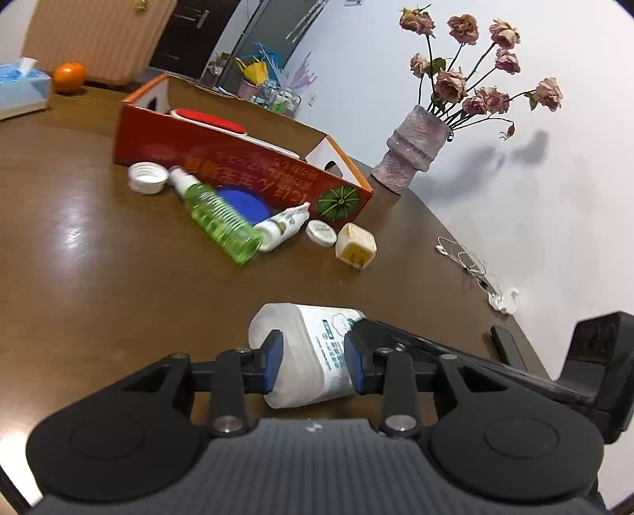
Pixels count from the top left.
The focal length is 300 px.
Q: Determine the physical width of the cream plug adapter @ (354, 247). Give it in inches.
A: Looks like 2.0 inches.
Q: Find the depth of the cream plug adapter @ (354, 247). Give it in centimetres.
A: That's 34.1 centimetres.
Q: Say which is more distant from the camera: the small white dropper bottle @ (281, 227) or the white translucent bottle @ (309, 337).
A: Looks like the small white dropper bottle.
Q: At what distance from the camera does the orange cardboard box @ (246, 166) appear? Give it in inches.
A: I'd say 12.2 inches.
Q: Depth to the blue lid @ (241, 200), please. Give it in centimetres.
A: 31.1 centimetres from the camera.
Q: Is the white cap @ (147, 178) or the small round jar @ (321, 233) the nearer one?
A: The white cap is nearer the lens.
